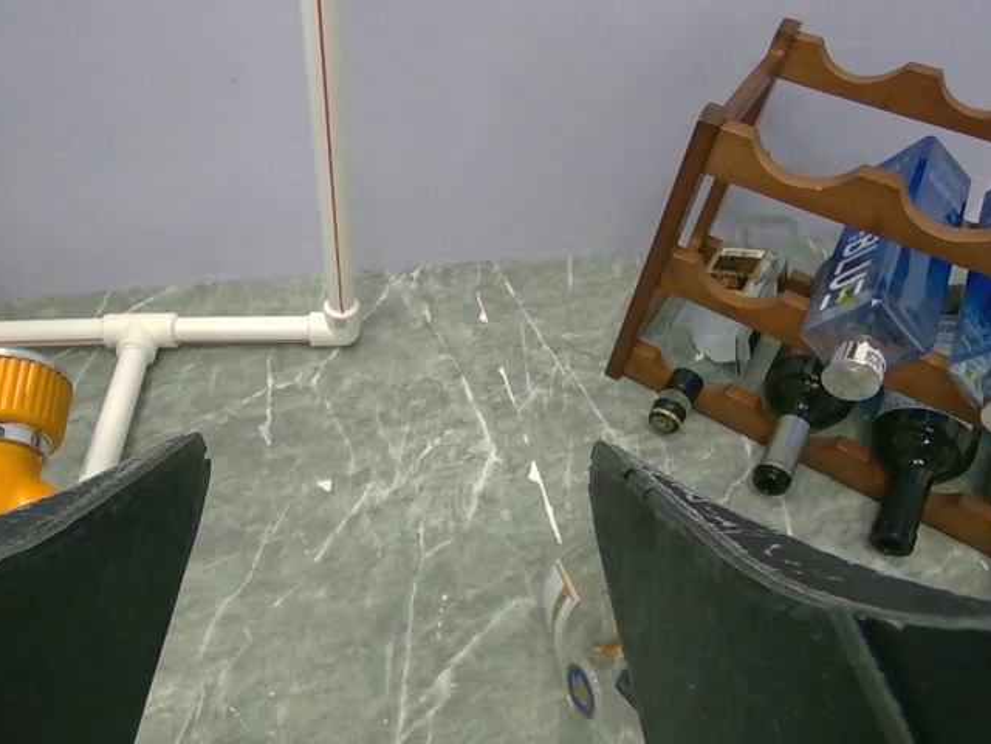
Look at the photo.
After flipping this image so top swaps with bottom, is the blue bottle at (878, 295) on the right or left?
right

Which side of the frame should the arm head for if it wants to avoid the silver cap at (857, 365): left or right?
left

